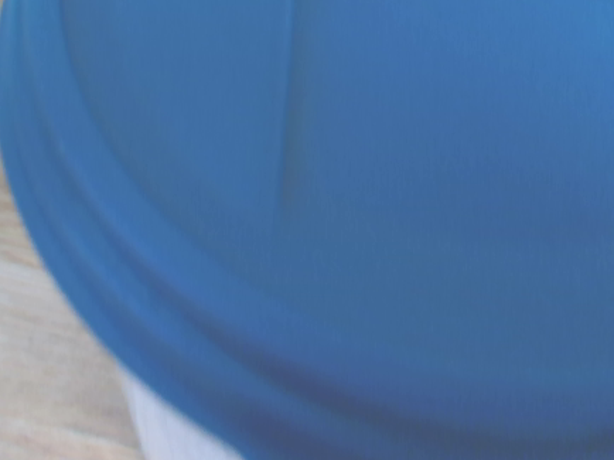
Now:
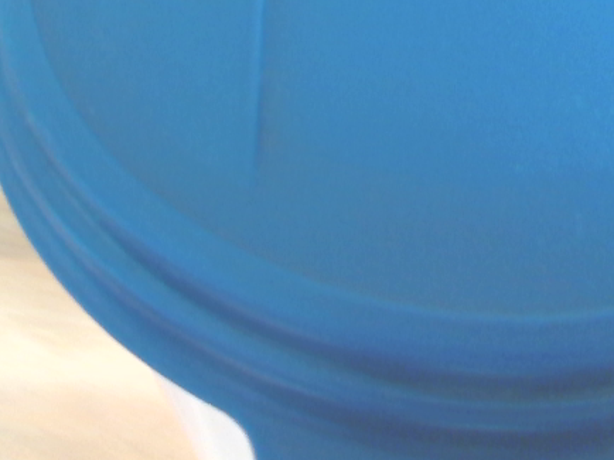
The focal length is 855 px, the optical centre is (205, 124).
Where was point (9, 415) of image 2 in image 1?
out of view
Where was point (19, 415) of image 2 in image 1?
out of view
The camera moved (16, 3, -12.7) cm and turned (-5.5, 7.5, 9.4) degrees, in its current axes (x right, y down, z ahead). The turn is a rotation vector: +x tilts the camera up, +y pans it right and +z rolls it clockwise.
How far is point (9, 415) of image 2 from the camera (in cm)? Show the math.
Match in image 1: out of view, so can't triangulate
Depth by eye: about 38.7 cm
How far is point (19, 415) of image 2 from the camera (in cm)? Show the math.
Match in image 1: out of view, so can't triangulate
Depth by eye: about 38.7 cm
